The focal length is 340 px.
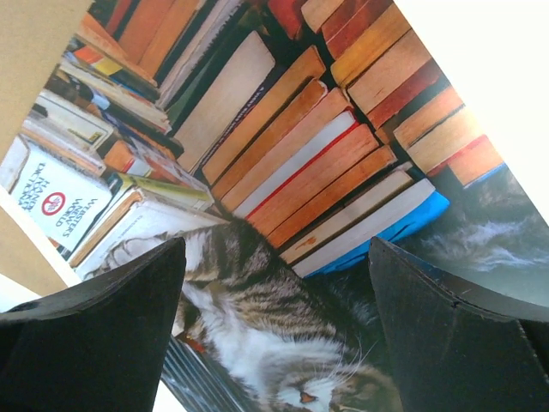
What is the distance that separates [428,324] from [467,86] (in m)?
0.097

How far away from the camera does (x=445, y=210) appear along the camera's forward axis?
0.151 meters

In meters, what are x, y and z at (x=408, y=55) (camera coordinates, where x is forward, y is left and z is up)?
(0.135, -0.053, 0.062)

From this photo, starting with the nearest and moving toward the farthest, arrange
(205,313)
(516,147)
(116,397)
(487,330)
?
(487,330) → (116,397) → (516,147) → (205,313)

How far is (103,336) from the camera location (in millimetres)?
80

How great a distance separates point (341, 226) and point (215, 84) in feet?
0.311

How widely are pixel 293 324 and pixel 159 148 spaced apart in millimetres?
129

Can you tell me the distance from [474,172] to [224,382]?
0.208 metres

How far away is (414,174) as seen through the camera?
0.492 ft

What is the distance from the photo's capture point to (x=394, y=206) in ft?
0.517

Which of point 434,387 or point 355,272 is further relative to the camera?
point 355,272

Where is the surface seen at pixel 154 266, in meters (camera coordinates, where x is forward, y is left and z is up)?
(0.113, 0.042, -0.020)

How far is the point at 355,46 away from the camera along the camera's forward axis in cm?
14.1

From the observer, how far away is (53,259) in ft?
0.838

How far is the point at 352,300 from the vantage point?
7.14 inches

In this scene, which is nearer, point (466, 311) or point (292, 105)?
point (466, 311)

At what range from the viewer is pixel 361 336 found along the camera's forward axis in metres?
0.187

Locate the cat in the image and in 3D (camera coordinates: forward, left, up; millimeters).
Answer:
[283, 361], at (212, -3, -97)
